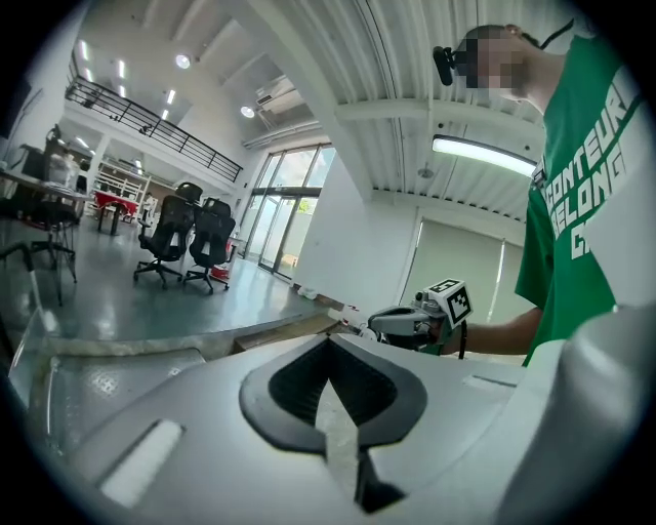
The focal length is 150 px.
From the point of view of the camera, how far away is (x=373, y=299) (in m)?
2.77

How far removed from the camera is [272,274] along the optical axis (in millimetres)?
4302

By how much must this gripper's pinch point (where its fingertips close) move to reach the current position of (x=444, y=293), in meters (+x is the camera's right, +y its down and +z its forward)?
(0.193, 0.006, 0.117)

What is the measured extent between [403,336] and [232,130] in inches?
318.39

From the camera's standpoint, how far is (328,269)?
10.756 feet

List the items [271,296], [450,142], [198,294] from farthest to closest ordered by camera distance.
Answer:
[271,296] → [198,294] → [450,142]

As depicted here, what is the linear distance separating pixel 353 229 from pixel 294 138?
4.15 meters

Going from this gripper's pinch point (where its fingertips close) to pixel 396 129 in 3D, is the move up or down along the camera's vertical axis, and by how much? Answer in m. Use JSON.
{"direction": "up", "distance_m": 1.566}

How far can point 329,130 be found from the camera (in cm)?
153.0

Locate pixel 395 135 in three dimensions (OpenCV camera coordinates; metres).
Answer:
(0.825, -1.505, 1.500)

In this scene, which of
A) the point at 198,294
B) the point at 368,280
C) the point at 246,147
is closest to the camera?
the point at 198,294

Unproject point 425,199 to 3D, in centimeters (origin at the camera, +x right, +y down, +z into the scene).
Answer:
(185.4, -113.1, 252.4)

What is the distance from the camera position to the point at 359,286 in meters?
2.93

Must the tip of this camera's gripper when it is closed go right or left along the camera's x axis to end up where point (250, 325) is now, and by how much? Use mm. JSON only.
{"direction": "left", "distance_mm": 773}

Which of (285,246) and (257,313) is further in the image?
(285,246)

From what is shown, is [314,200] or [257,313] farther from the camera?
[314,200]

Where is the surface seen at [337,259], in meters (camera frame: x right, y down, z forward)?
(0.219, 0.010, 3.210)

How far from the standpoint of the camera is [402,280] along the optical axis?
2.61 metres

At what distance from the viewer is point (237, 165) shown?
5.59 meters

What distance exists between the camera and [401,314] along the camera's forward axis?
0.28 meters

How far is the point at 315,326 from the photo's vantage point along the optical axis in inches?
83.02

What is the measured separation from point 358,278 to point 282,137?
223.00 inches

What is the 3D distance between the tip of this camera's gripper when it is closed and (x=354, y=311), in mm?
2845

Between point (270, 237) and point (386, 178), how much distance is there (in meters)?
3.72

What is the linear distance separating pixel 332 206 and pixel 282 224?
186.8 cm

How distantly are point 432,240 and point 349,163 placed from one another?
80.35 inches

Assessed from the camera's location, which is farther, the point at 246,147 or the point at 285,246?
the point at 246,147
